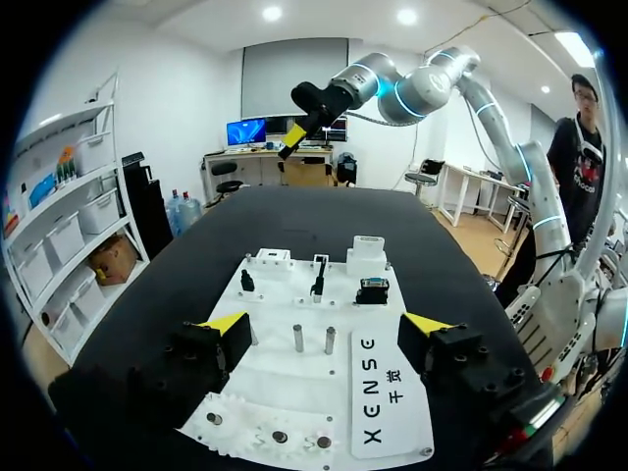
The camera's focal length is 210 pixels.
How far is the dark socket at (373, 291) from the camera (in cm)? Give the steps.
True size ≈ 3.7 cm
Endpoints: (358, 291), (388, 291)
Apparent size = 388 − 358 = 30 px
Depth = focal length × true size / apparent size = 210 × 3.7 / 30 = 25.9 cm
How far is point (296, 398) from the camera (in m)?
0.146
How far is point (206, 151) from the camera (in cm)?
221.2
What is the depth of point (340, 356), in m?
0.191
